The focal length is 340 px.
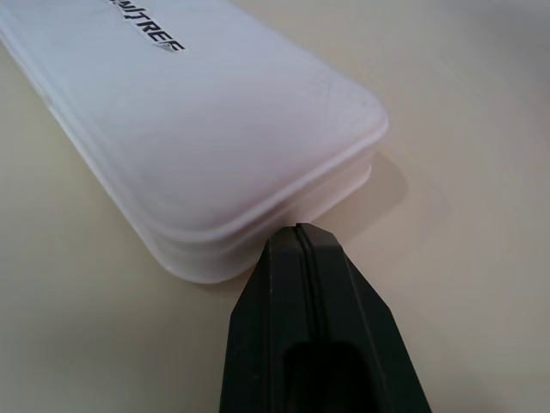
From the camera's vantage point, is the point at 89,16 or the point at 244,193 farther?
the point at 89,16

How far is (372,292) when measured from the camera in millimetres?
66

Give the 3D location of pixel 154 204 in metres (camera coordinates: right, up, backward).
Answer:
(-0.026, 0.000, -0.077)

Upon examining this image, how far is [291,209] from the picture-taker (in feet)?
0.287

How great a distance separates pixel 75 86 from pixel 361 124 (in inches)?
3.44

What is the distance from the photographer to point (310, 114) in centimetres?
9.7

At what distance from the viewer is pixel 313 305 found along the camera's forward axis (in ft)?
0.202

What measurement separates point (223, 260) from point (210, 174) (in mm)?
21

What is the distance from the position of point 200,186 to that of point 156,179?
0.036 feet

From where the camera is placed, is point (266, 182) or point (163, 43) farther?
point (163, 43)

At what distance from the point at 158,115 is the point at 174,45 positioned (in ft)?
0.120

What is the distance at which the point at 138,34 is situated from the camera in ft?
0.388

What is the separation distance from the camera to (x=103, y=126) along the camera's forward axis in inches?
3.64

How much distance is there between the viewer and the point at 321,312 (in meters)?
0.060

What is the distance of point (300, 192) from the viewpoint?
3.32 inches

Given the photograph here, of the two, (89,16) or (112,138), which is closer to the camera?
(112,138)

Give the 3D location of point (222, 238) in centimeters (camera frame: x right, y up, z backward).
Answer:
(-1.1, -0.7, -7.6)

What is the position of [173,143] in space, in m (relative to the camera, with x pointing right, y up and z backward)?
(-0.025, 0.016, -0.088)

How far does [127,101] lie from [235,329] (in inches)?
2.91

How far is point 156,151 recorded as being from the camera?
86 mm

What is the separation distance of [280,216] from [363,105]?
4.5 centimetres
